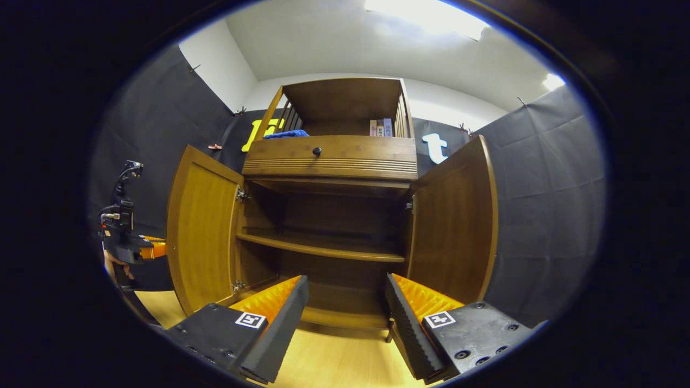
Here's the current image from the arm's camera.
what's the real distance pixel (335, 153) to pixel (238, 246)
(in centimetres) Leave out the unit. 46.7
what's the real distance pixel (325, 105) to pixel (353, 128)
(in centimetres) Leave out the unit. 23.0
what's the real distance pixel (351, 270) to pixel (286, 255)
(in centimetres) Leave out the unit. 32.8
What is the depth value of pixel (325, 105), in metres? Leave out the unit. 0.851
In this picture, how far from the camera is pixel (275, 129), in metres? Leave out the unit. 0.747
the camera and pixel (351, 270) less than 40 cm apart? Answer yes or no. No.
